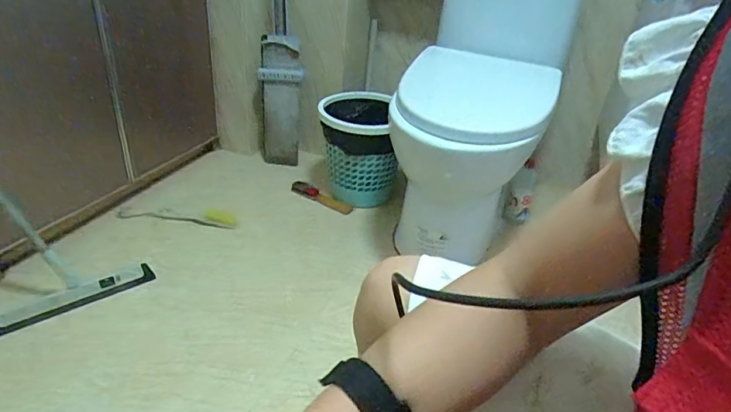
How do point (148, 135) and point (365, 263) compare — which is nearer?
point (365, 263)

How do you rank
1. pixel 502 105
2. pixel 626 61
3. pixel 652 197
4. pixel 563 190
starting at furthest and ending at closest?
pixel 563 190 > pixel 502 105 > pixel 626 61 > pixel 652 197

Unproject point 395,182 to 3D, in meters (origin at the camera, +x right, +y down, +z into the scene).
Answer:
(0.082, -0.065, 1.297)

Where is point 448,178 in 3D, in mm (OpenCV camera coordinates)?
(179, -59, 1011)

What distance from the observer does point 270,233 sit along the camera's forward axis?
1.203 meters

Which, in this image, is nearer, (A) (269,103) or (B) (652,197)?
(B) (652,197)

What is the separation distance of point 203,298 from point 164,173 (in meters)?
0.573

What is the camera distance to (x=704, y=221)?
227mm

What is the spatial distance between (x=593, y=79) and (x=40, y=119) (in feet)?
4.520

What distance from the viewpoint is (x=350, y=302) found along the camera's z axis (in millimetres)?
1019

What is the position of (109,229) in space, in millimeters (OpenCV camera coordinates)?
(-625, 58, 1150)

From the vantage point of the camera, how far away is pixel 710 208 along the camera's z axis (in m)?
0.225

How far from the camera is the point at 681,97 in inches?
9.38

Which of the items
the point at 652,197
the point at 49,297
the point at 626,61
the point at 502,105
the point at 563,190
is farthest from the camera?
the point at 563,190

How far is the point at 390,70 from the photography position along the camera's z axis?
5.095 feet

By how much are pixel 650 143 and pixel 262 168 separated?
1311mm

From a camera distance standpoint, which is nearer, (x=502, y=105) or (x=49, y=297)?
(x=49, y=297)

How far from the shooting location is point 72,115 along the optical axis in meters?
1.100

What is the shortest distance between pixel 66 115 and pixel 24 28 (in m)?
0.293

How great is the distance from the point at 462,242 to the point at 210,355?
1.982 ft

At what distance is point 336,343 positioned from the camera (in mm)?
940

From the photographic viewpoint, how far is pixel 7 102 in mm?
1025

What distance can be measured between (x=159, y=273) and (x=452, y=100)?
803 mm
